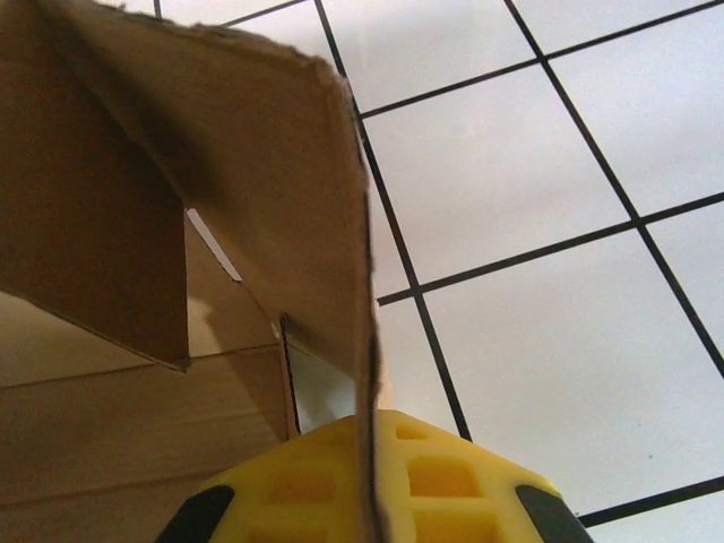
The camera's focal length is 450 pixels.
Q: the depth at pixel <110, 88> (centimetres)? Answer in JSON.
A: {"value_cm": 8.9}
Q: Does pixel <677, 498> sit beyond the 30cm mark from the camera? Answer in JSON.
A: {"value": false}
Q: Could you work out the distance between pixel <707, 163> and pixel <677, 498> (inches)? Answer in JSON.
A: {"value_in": 5.5}
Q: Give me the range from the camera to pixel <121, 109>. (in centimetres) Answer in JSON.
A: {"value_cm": 9.3}
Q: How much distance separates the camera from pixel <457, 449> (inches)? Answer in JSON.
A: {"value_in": 2.9}
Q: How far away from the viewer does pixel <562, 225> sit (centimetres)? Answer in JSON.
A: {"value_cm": 19.5}
